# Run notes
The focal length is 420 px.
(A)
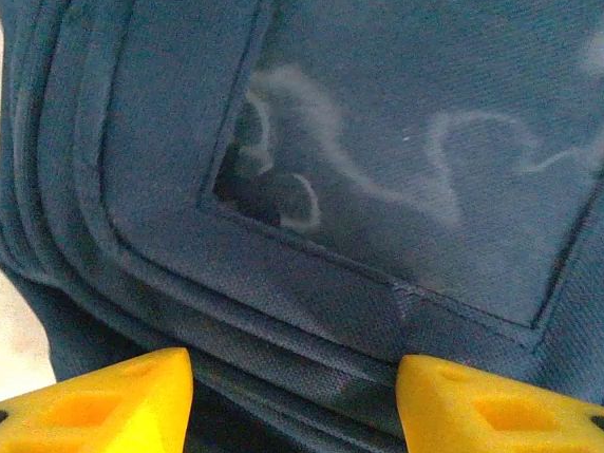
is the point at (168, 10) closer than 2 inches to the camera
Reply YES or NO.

NO.

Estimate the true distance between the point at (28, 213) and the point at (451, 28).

Straight-line distance, the point at (28, 213) to the point at (451, 28): 4 inches.

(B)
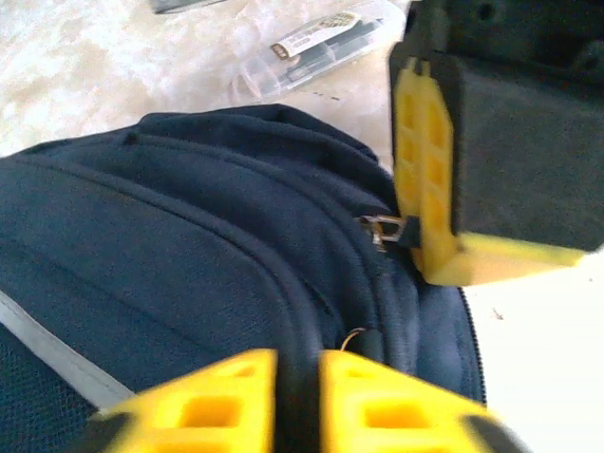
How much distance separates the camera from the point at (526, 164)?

The distance between the lens and the point at (526, 164) is 3 inches.

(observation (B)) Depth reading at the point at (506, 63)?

From where the picture was taken, the point at (506, 63) is about 3 inches away.

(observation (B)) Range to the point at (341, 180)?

Looking through the camera, the point at (341, 180) is about 6 inches away.

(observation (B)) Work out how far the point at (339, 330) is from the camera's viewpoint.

From where the picture was taken, the point at (339, 330) is about 4 inches away.

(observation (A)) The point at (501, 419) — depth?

The camera is separated from the point at (501, 419) by 3 inches.

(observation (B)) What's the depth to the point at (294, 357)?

The z-distance from the camera to the point at (294, 357) is 4 inches.

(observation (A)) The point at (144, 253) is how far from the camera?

From the lens, the point at (144, 253) is about 4 inches away.

